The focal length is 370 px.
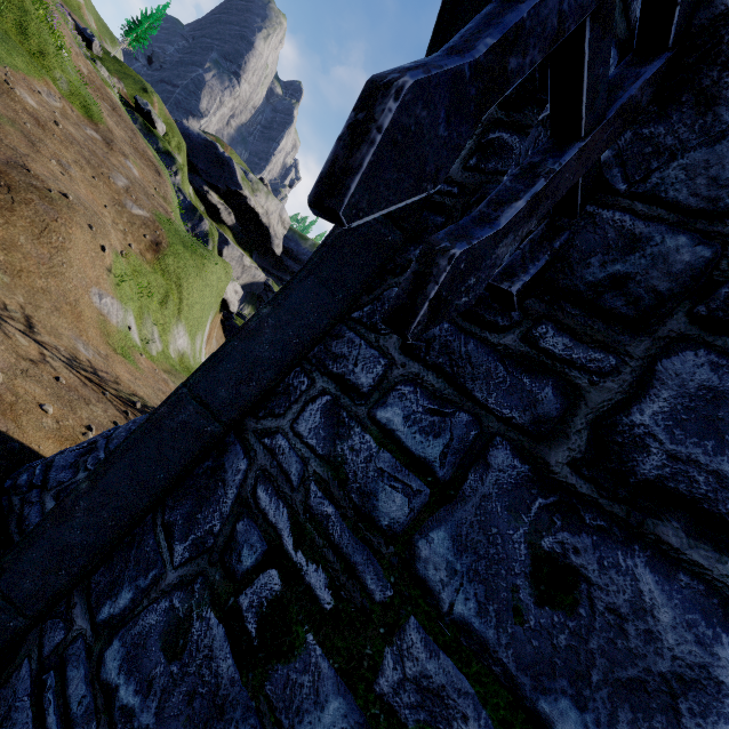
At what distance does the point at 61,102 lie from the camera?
21875 millimetres

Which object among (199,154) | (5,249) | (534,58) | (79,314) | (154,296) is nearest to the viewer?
(534,58)

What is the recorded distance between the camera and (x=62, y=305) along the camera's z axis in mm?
11344

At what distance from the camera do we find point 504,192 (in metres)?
1.30

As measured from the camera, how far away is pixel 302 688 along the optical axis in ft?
4.16

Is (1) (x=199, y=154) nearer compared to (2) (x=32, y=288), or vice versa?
(2) (x=32, y=288)

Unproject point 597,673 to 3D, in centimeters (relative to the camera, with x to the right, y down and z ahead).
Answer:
(64, 85, 100)

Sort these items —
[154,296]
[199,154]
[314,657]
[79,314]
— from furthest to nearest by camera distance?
[199,154]
[154,296]
[79,314]
[314,657]

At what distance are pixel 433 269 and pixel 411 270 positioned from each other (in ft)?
0.28

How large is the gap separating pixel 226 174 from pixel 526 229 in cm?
7378

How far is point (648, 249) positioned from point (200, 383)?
2.11m

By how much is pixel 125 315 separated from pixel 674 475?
1792 centimetres

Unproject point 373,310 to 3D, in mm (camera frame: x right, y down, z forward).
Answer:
(48, -302, 2033)

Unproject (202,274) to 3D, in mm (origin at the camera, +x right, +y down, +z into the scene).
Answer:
(-10991, -6100, 24860)

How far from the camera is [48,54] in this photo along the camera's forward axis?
23328 millimetres

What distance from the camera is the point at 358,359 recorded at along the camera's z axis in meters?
1.92

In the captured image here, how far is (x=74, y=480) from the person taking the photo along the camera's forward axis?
4.43m

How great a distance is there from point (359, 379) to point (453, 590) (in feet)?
3.21

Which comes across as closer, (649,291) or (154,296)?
(649,291)

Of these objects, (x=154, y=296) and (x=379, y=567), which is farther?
(x=154, y=296)

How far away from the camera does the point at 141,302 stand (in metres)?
17.6

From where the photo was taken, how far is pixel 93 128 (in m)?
24.5

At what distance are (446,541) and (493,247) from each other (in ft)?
3.45
